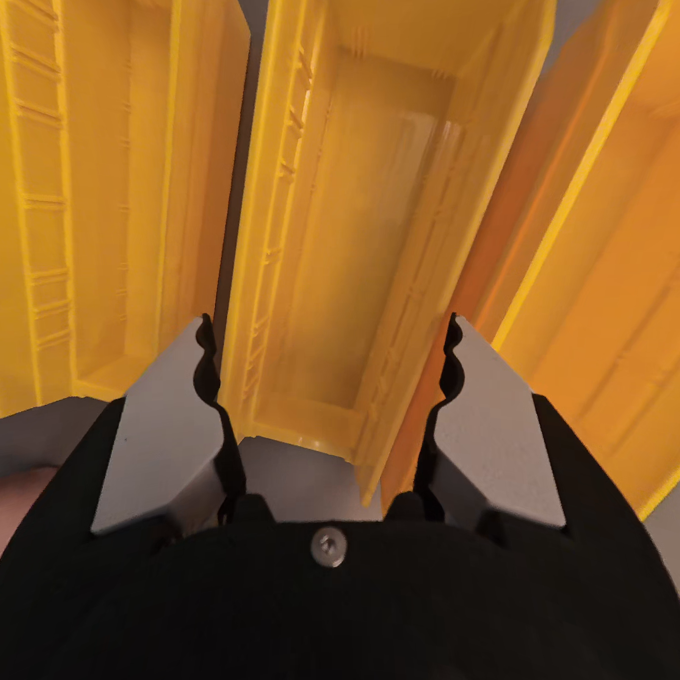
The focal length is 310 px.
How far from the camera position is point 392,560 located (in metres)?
0.050

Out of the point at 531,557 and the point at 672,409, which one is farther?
the point at 672,409

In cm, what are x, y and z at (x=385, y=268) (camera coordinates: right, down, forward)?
(3.6, -5.7, 24.4)

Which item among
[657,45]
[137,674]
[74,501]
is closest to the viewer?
[137,674]

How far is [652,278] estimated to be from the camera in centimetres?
17.4

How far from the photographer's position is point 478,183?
0.134 meters

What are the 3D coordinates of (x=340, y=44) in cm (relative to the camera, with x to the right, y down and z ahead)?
(0.0, -18.6, 18.7)

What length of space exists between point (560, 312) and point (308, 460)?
25.8 cm

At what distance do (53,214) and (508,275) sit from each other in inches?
10.29

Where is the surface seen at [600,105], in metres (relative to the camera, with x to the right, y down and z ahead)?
(0.085, -0.077, 0.100)

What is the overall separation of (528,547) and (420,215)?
0.652 feet

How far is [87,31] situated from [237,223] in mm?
128

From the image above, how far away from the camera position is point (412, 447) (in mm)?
185

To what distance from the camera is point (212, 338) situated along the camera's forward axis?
0.403 feet

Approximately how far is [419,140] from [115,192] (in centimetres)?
22.5

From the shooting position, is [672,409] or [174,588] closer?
[174,588]

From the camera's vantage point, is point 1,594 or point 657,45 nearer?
point 1,594

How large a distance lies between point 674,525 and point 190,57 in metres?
0.535

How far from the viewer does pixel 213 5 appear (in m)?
0.139

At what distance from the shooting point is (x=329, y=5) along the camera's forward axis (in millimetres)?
153

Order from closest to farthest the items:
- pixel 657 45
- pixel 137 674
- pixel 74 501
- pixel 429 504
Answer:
pixel 137 674 → pixel 74 501 → pixel 429 504 → pixel 657 45

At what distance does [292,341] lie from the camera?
271 millimetres

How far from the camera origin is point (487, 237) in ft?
0.523
